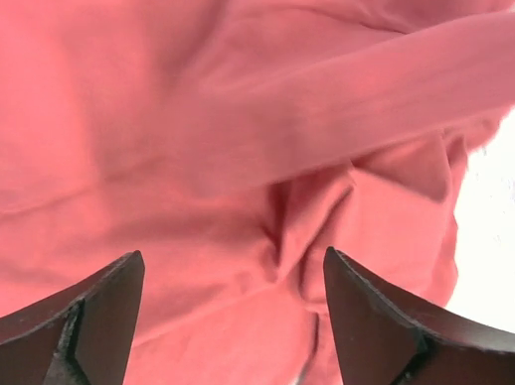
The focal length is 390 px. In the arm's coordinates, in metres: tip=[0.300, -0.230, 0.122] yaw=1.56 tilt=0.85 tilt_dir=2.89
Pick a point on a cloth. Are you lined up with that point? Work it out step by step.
Cloth: pixel (87, 122)
Where the gripper would land if lowered vertically: (189, 232)
Offset right in the picture ≈ -0.061 m
Offset up in the picture ≈ 0.067 m
Picture right, in the arm's axes = (cos(yaw), sin(yaw)) = (cos(1.56), sin(1.56)) = (0.011, 1.000)
Picture up, in the arm's axes = (-sin(yaw), cos(yaw)) = (-1.000, 0.011)
Move = offset right × picture right + offset up × picture up = -0.061 × (0.011, 1.000) + 0.067 × (-1.000, 0.011) = (-0.068, -0.060) m
New position = tip + move = (0.300, -0.230) + (-0.068, -0.060) = (0.232, -0.290) m
Distance to move = √((-0.068)² + (-0.060)²) = 0.091 m
Lined up (within 0.02 m)? 0.091 ≥ 0.02, so no
